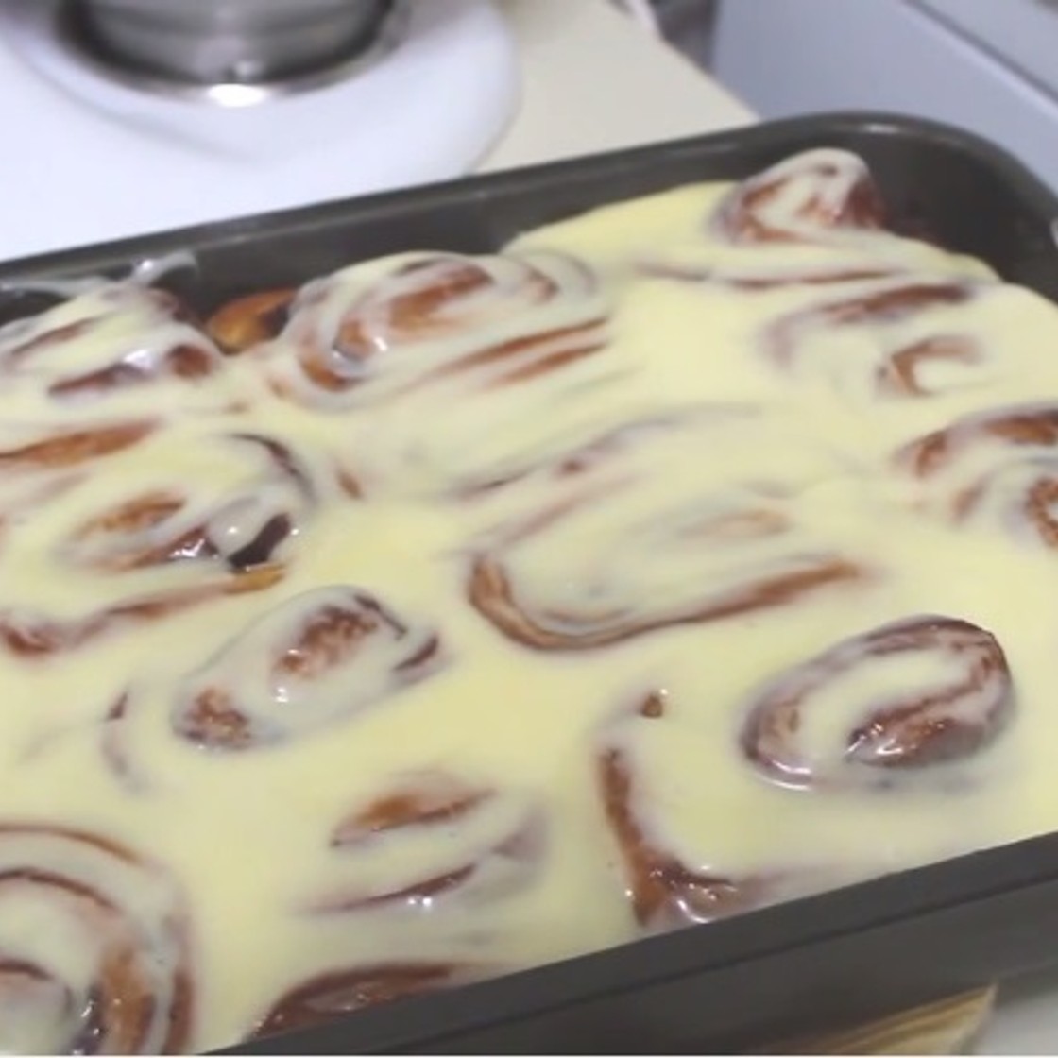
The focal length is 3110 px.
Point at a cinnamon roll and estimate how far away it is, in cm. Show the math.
Pixel: (657, 549)
Edge pixels: (467, 592), (837, 472)
Span in pixels = sqrt((837 - 467)^2 + (592 - 472)^2) = 389 px
True span ≈ 8.0 cm
Depth = focal length * true span / span in pixels = 3110 * 8.0 / 389 = 64.0 cm
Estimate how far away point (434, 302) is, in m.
0.702
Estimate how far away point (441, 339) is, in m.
0.701
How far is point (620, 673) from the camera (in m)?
0.610
